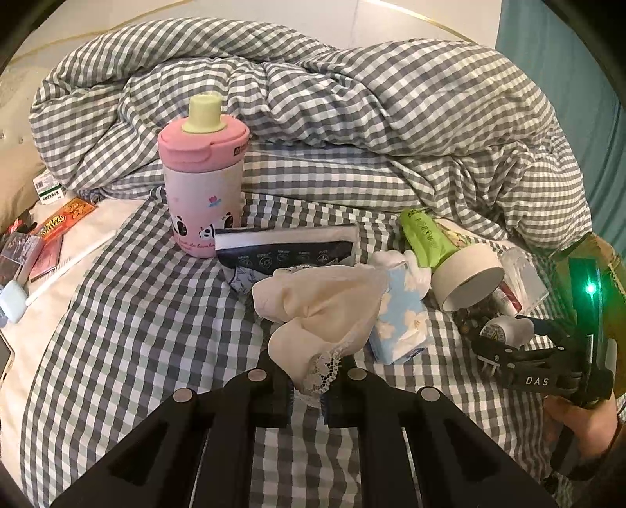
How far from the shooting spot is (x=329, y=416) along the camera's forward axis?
69 millimetres

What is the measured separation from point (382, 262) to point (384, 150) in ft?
0.541

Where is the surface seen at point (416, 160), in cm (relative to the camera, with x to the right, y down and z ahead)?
(16.2, -15.3, 29.5)

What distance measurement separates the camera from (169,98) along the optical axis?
9.16 inches

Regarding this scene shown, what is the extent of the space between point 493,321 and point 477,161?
0.267m

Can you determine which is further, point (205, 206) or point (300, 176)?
point (300, 176)

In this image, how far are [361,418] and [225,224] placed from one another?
0.706 ft

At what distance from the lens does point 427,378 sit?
0.575 feet

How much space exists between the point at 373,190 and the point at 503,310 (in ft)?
0.793

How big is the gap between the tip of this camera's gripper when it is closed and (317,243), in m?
0.077

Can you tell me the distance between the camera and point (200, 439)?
0.190 feet

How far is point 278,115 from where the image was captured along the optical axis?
23.5 cm

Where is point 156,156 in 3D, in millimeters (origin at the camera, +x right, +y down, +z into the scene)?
(-207, -156, 266)

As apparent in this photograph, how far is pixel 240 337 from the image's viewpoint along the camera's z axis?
17.7cm

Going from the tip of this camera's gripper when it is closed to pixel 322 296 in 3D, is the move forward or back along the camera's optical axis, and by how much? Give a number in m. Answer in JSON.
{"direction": "back", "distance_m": 0.036}

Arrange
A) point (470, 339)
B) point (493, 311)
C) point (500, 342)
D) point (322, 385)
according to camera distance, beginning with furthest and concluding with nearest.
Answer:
1. point (493, 311)
2. point (470, 339)
3. point (500, 342)
4. point (322, 385)

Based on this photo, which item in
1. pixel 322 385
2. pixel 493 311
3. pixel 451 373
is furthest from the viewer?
pixel 493 311

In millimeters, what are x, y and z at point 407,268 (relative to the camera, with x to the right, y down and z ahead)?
(86, 1, 189)

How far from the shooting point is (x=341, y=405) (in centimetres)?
7.2

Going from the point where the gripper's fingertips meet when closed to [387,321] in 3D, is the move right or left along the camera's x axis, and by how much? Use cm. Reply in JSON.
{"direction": "right", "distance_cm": 6.3}

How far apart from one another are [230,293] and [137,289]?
0.095m

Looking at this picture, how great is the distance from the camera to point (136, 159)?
0.255 m

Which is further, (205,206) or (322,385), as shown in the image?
(205,206)

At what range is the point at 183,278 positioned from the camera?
0.220m

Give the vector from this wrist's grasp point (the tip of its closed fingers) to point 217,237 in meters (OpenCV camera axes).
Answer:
(-0.066, -0.058, 0.047)

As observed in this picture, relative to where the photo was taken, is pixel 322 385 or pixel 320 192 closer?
pixel 322 385

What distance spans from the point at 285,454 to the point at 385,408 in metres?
0.102
